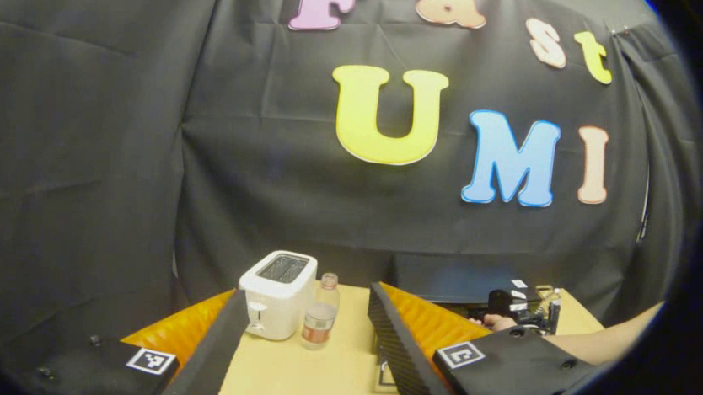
Point (x=372, y=244) vs point (x=254, y=322), which is nearer the lens?
=> Point (x=254, y=322).
Point (x=308, y=338) vs point (x=272, y=180), which is nearer the lens?
=> Point (x=308, y=338).
Point (x=430, y=81) vs point (x=116, y=36), which is nearer the lens?
=> Point (x=116, y=36).
In this picture, how far from the camera is point (x=148, y=114)? Roughly is fine.
=> About 22 inches.
what is distance between point (x=116, y=36) and point (x=372, y=244)
Roughly is fine.
=> About 40 inches.
How far is it from point (x=148, y=114) over to point (x=430, y=81)? Roughly is fine.
=> About 34 inches.
Estimate the real-world distance between point (x=308, y=338) and point (x=272, y=180). Roughly is fine.
=> About 21 inches.
